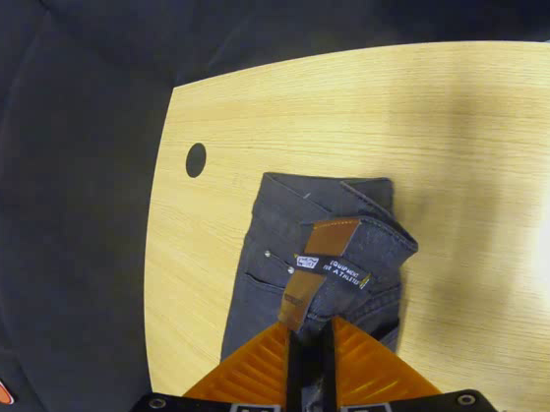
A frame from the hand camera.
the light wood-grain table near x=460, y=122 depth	9 in
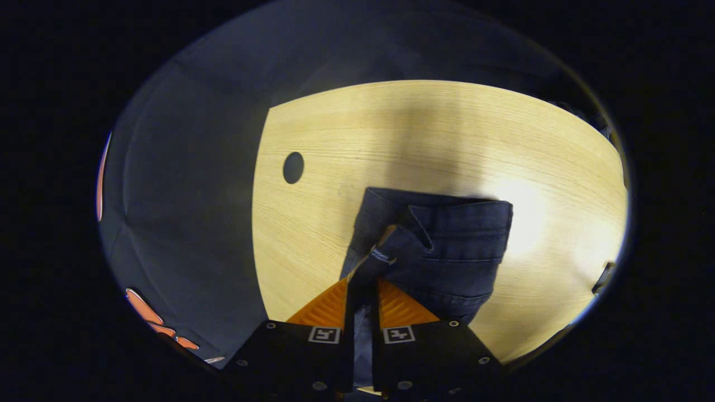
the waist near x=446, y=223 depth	6 in
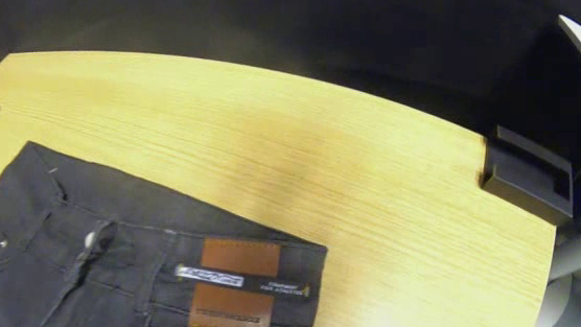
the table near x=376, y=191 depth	9 in
